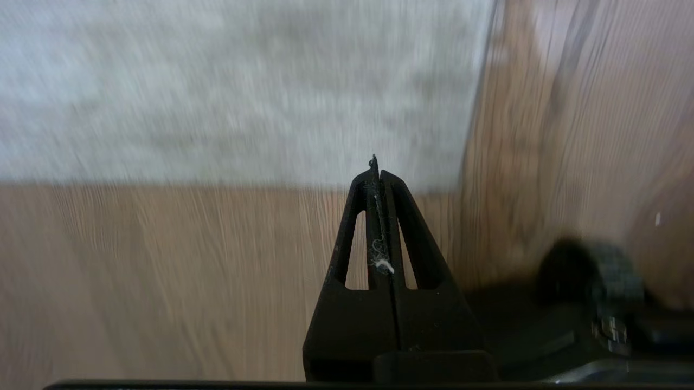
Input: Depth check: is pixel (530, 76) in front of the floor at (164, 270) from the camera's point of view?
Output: yes
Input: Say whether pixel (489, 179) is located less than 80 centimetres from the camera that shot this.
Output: yes
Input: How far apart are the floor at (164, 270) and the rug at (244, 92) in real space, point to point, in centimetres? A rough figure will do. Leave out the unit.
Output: 35
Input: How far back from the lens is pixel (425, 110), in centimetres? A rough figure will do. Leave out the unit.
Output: 44
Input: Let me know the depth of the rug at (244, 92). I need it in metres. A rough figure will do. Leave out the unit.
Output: 0.44
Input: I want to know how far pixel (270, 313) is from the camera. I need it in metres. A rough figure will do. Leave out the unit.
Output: 0.62
